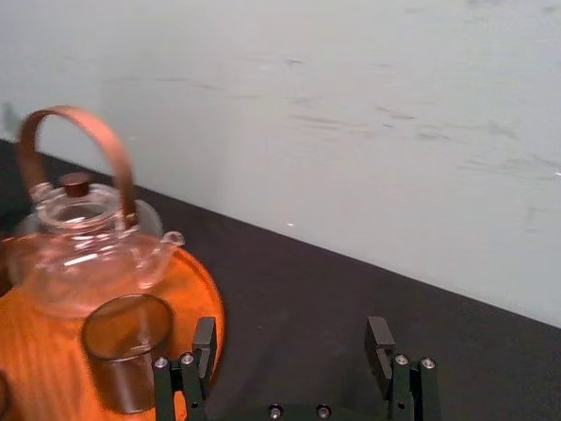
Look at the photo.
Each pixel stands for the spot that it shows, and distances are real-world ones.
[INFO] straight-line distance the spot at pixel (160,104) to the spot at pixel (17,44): 13.5 inches
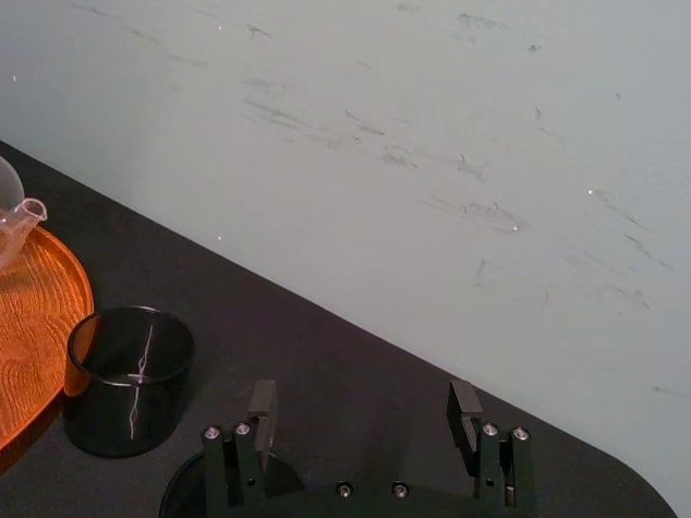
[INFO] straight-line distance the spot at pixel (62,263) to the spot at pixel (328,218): 9.0 inches
